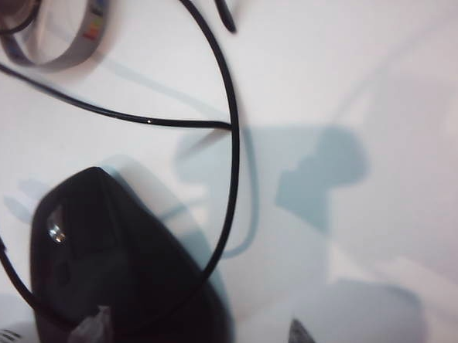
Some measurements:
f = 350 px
How far forward until the jaws are level with the black mouse located at (114,282) in millimeters?

about 43 millimetres

The gripper needs to line up with the black mouse located at (114,282); what side-to-side move does that take in millimeters?

left: 41 millimetres

